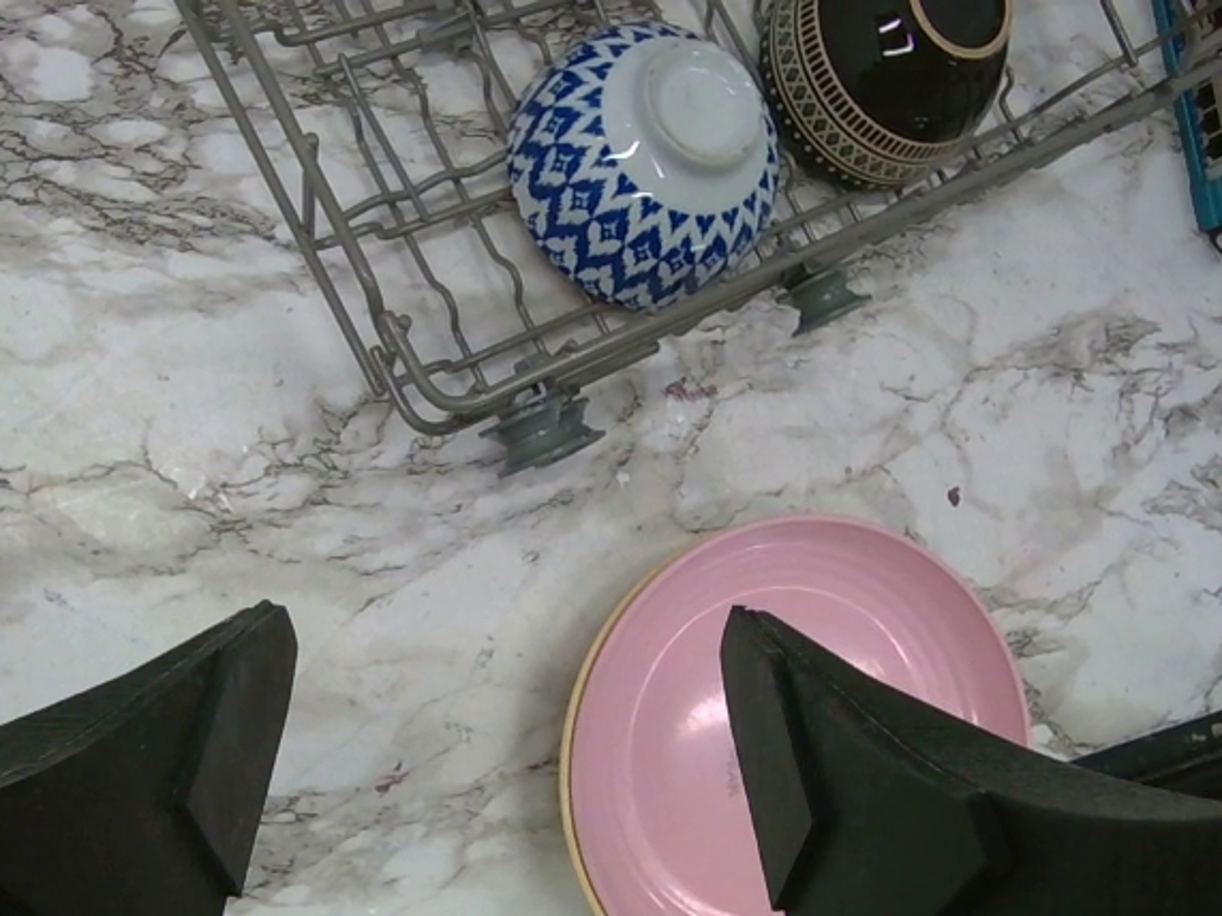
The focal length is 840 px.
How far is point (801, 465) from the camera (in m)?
0.382
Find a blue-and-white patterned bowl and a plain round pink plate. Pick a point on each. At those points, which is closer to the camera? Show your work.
Blue-and-white patterned bowl: at (645, 148), depth: about 30.2 cm
Plain round pink plate: at (658, 822), depth: about 33.6 cm
Compare the depths: 30.2 < 33.6
Closer to the camera: blue-and-white patterned bowl
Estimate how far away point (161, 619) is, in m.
0.303
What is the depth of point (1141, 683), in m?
0.428
